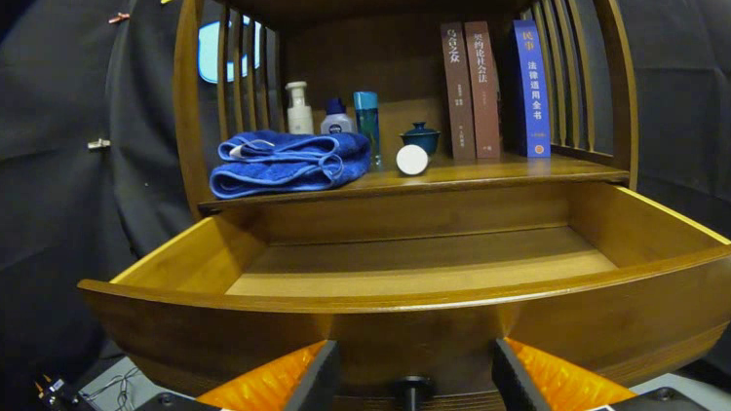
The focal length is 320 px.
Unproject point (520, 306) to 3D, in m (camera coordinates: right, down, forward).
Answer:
(0.064, 0.049, 0.116)

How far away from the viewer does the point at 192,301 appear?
145mm

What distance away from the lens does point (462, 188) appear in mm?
312

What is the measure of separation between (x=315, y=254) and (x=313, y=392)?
1.178ft

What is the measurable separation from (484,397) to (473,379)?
0.018 m

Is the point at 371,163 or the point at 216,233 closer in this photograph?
the point at 216,233

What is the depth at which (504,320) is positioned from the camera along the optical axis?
0.390 ft

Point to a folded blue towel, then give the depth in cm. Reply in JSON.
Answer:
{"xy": [288, 161], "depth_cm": 35.7}

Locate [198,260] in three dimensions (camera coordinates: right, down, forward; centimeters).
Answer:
(-19.0, 6.6, 31.9)

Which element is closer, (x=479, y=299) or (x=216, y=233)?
(x=479, y=299)

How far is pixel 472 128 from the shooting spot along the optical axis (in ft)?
1.539

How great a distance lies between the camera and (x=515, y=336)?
12.0 cm

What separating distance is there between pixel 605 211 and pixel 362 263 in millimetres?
322

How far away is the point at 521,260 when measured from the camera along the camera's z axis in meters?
0.352

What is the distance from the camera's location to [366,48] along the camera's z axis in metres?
0.612

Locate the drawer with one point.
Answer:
(420, 286)

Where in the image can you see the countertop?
(469, 173)

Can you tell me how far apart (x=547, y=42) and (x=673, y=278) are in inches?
20.67

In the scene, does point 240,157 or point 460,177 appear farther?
point 240,157

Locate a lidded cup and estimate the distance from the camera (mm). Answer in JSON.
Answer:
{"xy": [420, 137], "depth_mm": 527}

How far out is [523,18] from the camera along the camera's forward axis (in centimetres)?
50.8
